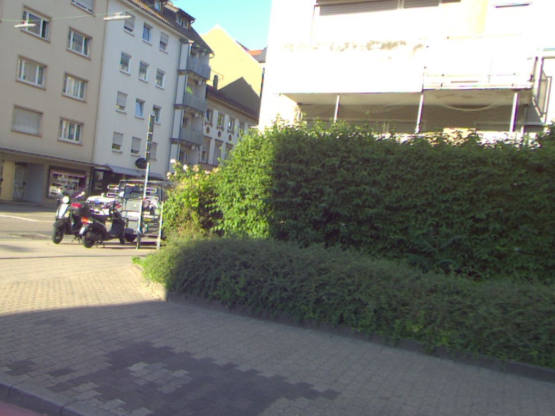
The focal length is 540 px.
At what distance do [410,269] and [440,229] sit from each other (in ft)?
3.18

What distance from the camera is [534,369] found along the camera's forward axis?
5.57 m

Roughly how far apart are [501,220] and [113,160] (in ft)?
109

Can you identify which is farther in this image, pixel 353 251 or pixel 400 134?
pixel 400 134

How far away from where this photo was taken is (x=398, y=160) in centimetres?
878

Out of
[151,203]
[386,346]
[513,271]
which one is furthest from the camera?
[151,203]

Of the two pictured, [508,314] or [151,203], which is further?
[151,203]

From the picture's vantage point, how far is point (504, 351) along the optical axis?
5827 mm

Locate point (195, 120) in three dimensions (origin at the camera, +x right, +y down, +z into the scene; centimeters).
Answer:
(-725, -745, 4699)

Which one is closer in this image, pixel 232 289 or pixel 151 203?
pixel 232 289

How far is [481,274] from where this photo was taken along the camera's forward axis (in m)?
8.19

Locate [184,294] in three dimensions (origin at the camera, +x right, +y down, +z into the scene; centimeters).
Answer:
(-124, 111, 707)

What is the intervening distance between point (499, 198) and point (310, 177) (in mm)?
2709

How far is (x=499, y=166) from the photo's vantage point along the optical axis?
8.17 meters

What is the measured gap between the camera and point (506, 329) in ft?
19.6

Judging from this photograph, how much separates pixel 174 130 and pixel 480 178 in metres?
38.2

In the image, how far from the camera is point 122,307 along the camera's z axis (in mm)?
6441

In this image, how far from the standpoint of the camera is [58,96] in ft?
105

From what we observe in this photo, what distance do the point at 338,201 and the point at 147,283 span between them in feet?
10.6

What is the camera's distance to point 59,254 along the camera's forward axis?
10.6m

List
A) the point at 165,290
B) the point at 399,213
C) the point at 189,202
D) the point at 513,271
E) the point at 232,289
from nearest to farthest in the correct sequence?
the point at 232,289 < the point at 165,290 < the point at 513,271 < the point at 399,213 < the point at 189,202

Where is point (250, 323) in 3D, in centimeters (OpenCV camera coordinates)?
(-34, 133, 647)

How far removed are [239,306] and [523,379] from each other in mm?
3068
